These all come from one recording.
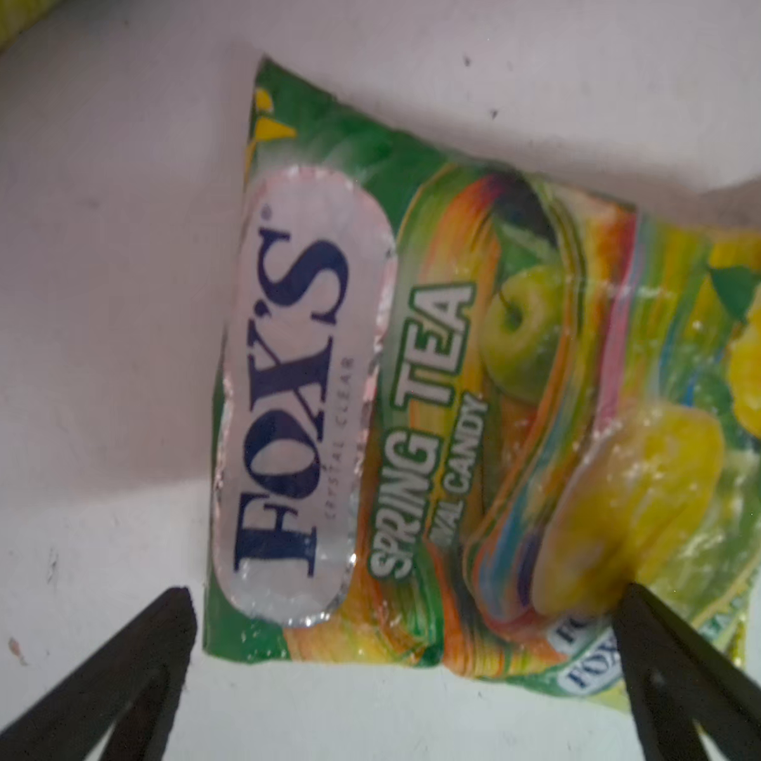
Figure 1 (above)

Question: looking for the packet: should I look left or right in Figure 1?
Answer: right

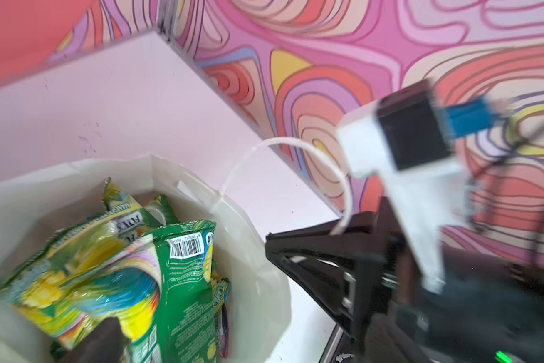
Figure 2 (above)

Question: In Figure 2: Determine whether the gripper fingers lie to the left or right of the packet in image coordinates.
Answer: right

